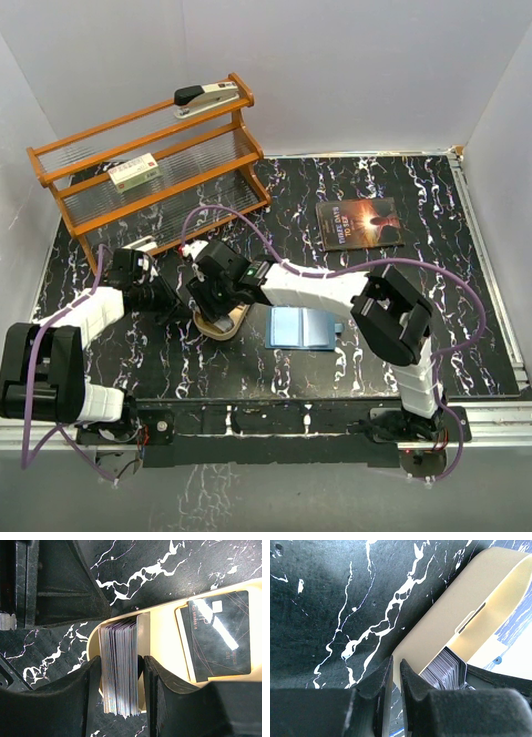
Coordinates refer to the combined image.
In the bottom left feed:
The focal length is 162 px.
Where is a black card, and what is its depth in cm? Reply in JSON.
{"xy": [219, 634], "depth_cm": 16.2}
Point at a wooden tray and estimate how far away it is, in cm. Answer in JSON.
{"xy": [164, 646], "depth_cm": 18.2}
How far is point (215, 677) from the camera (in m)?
0.17
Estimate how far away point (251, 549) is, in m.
0.15
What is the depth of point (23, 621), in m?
0.10
